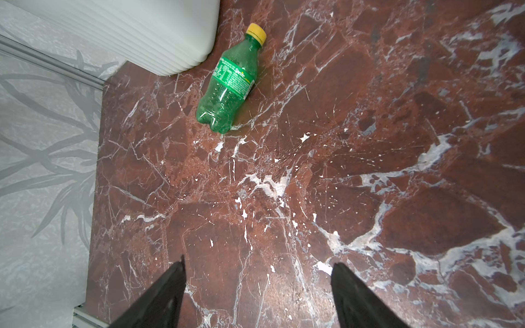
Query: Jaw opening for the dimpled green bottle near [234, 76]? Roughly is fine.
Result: Maybe 6 cm.
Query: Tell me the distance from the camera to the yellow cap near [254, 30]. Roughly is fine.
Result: Approximately 27 cm.
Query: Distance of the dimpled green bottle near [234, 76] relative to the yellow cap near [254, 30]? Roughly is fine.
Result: Approximately 7 cm.
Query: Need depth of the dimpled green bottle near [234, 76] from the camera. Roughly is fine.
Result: 27 cm.
